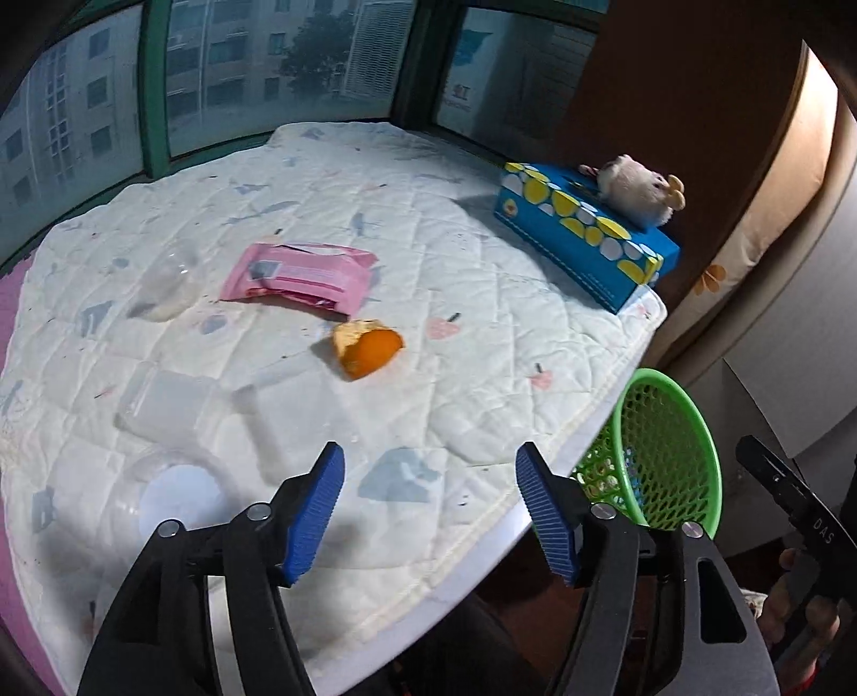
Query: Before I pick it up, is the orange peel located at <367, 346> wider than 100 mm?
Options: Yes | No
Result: No
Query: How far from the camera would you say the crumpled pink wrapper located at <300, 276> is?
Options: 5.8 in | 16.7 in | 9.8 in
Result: 9.8 in
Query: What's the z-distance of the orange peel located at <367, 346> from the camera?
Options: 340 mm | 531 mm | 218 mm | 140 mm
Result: 218 mm
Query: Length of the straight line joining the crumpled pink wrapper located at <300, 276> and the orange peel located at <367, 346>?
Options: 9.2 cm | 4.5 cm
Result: 9.2 cm
